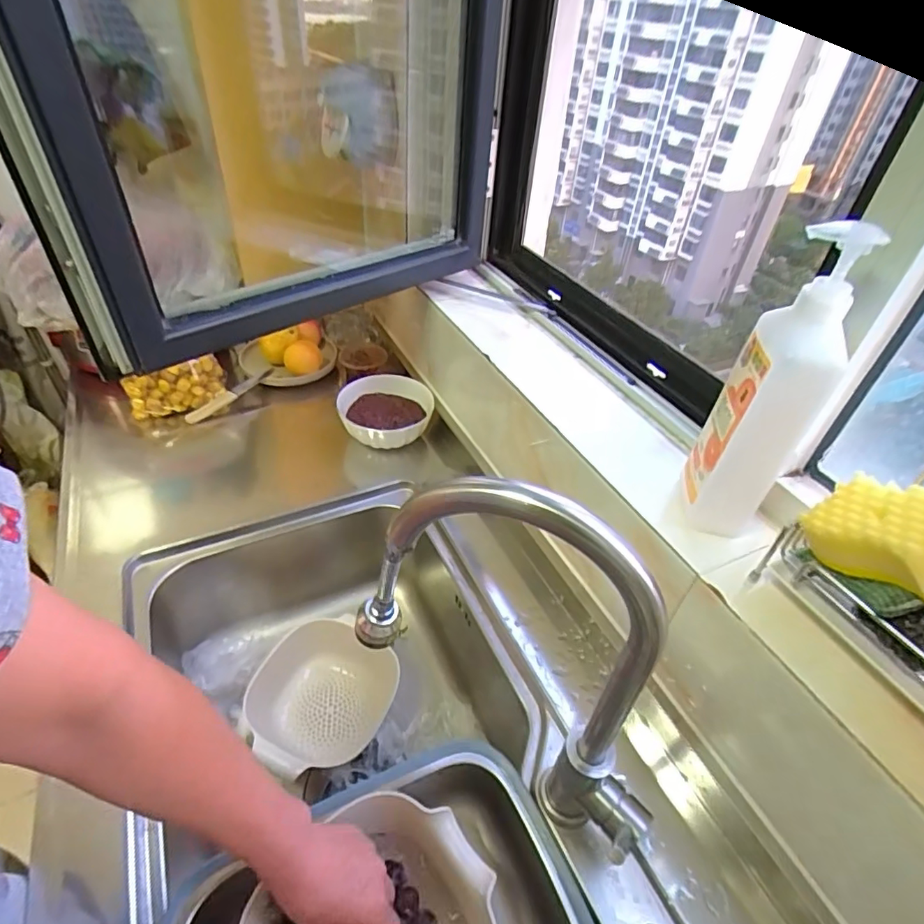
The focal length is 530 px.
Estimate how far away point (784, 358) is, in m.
0.415
